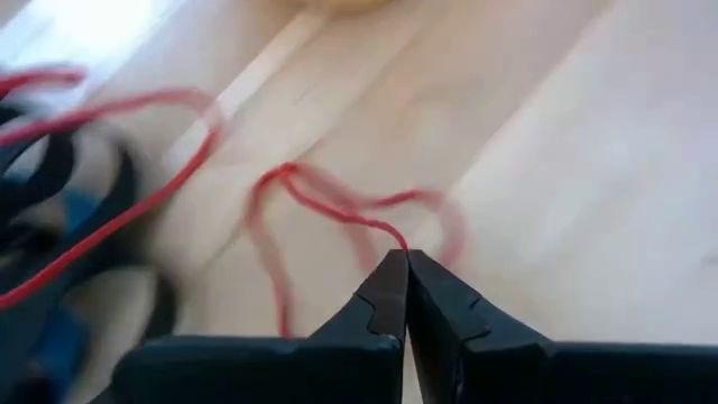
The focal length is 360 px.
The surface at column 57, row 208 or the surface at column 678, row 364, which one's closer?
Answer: the surface at column 678, row 364
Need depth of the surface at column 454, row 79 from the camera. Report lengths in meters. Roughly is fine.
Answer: 0.13 m
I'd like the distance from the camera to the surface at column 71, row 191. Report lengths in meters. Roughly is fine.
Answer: 0.14 m
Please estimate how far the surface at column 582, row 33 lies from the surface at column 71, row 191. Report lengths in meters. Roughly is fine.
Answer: 0.20 m
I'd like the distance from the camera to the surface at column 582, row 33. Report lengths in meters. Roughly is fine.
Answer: 0.13 m
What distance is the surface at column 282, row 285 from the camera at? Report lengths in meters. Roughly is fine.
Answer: 0.12 m
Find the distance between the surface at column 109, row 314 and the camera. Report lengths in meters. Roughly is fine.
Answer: 0.12 m
